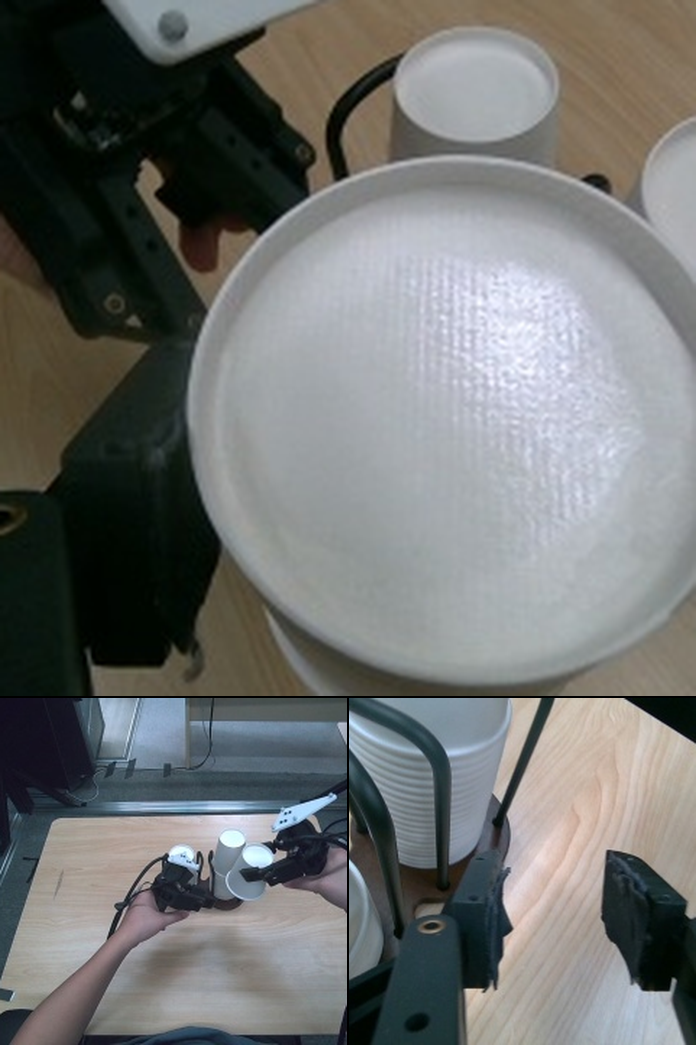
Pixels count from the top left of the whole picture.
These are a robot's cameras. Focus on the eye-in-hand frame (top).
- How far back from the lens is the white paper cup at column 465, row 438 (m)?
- ~0.077 m.
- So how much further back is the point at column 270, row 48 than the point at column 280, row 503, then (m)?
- ~0.401 m.
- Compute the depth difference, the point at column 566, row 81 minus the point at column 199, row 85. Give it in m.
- ~0.227 m.
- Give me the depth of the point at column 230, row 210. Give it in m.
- ~0.230 m.
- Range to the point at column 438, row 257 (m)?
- ~0.086 m.
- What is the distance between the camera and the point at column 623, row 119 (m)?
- ~0.418 m.
